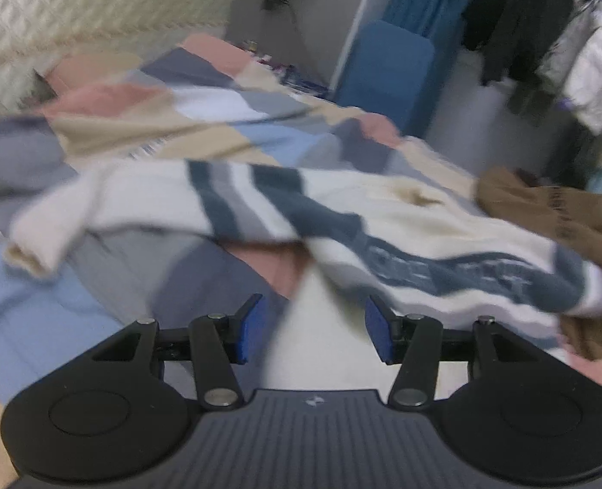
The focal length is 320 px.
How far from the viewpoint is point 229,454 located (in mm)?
47

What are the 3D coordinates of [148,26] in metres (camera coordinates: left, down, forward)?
(0.492, -0.672, 0.756)

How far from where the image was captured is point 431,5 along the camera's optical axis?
5.496 ft

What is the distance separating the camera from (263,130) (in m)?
0.645

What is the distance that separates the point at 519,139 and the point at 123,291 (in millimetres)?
2618

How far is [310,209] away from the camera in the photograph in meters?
0.422

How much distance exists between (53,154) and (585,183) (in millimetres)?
2326

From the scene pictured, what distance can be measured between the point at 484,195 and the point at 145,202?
31.40 inches

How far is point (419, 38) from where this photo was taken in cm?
127.5

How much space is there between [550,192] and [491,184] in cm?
19.2

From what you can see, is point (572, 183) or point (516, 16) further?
point (572, 183)

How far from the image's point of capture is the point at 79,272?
11.32 inches

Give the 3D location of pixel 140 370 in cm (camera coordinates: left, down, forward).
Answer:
(4.0, 3.1, 6.8)

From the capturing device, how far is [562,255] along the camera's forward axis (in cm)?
47.7

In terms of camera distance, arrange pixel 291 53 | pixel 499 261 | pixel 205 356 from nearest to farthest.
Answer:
pixel 205 356, pixel 499 261, pixel 291 53

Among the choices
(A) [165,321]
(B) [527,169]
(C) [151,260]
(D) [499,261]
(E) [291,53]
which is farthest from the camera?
(B) [527,169]

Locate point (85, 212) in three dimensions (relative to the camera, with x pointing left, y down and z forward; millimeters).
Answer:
(259, -35, 321)

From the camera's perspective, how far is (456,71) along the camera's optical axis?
200.0 cm

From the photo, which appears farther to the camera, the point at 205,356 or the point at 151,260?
the point at 151,260

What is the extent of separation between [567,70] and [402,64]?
3.188 ft

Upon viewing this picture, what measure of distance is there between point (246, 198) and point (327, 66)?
1.380 m

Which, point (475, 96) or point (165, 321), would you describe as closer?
point (165, 321)

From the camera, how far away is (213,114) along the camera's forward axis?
1.859ft
